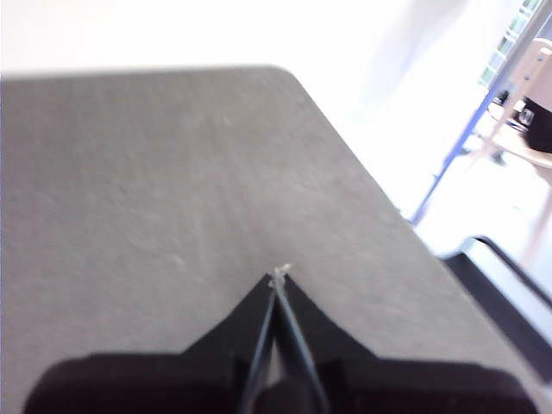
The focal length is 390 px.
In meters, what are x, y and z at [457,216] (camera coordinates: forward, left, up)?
(1.790, -0.801, -0.047)

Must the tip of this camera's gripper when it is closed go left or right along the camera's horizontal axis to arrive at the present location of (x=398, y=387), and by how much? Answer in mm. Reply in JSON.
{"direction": "right", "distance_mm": 16}

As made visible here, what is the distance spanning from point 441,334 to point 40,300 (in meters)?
0.440

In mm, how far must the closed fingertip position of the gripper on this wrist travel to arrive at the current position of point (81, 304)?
346

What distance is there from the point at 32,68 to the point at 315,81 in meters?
0.551

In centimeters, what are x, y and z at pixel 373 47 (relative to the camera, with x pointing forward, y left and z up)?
(89.1, -20.6, 36.3)

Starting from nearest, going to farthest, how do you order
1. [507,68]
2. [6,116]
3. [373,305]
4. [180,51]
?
[373,305], [6,116], [180,51], [507,68]

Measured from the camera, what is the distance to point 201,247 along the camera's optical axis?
1.567 ft

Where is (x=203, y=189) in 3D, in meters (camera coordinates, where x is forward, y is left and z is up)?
(0.544, 0.111, 0.023)

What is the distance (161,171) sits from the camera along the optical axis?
21.69 inches

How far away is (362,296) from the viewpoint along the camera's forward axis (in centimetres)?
47.4

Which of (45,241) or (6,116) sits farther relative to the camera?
(6,116)

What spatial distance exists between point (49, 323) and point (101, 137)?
28.8cm

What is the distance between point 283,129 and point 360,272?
29.7cm

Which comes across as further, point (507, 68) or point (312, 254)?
point (507, 68)

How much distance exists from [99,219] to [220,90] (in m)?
0.347

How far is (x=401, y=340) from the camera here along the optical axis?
1.460 feet

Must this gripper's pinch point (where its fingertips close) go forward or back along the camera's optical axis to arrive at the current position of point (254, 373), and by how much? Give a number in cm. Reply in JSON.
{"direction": "back", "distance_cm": 5.1}

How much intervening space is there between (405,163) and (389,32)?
0.544 meters

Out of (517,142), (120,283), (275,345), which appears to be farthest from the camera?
(517,142)

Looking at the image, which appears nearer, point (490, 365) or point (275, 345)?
point (275, 345)

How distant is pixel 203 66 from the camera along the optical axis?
75.2 centimetres

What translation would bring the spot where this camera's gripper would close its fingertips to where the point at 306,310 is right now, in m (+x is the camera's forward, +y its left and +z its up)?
(-0.031, -0.006, -0.002)

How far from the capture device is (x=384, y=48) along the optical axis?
911mm

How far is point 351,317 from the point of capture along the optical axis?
1.483ft

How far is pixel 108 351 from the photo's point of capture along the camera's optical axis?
1.231 feet

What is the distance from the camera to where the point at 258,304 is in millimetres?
105
